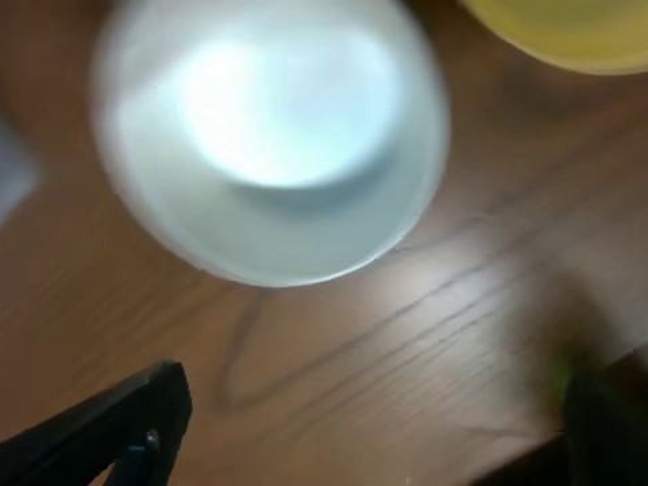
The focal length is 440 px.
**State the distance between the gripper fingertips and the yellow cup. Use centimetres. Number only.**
17.1

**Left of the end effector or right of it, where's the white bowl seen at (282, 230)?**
left

